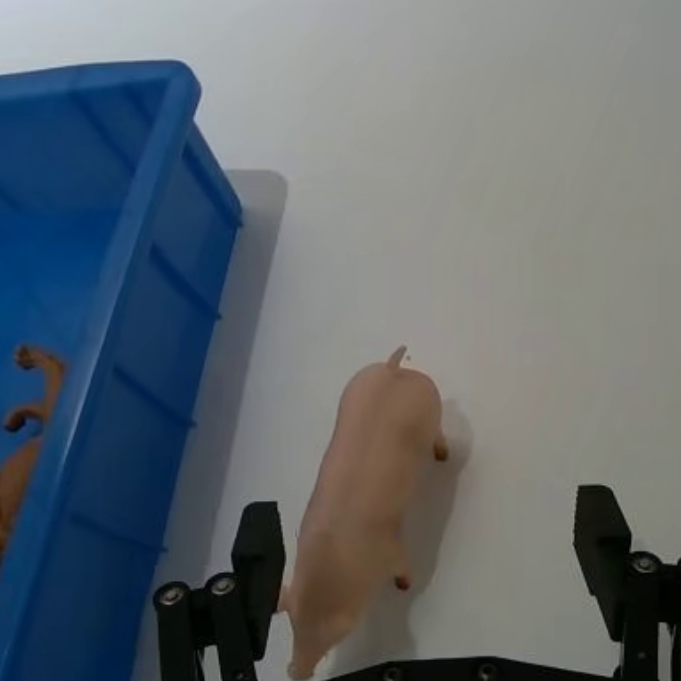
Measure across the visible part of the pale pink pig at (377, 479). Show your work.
True span: about 8.6 cm
Endpoints: (326, 656), (411, 368)
Apparent span = sqrt((411 - 326)^2 + (656 - 368)^2) = 300 px
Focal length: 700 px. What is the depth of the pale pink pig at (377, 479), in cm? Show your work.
Depth = focal length * true span / apparent span = 700 * 8.6 / 300 = 20.1 cm
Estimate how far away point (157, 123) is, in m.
0.248
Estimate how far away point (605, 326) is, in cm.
26.0
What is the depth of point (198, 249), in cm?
27.7
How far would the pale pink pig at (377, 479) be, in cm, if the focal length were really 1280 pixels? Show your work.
Depth = focal length * true span / apparent span = 1280 * 8.6 / 300 = 36.7 cm
